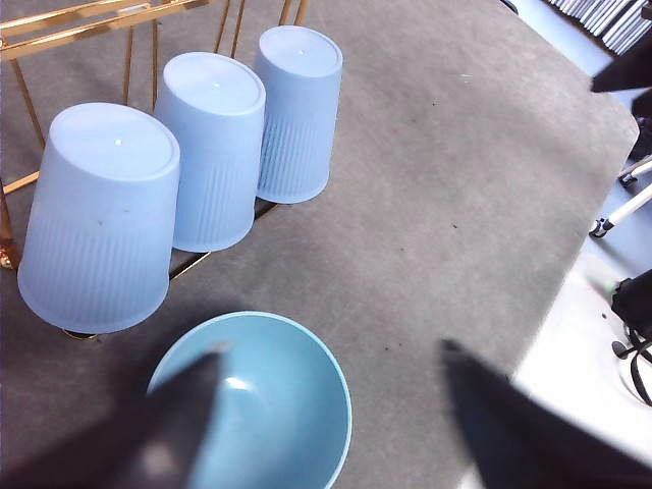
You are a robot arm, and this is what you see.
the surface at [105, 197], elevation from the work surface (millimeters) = 141
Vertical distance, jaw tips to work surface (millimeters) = 223
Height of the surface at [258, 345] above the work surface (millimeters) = 34
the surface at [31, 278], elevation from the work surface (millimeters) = 71
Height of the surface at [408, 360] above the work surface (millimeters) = 0
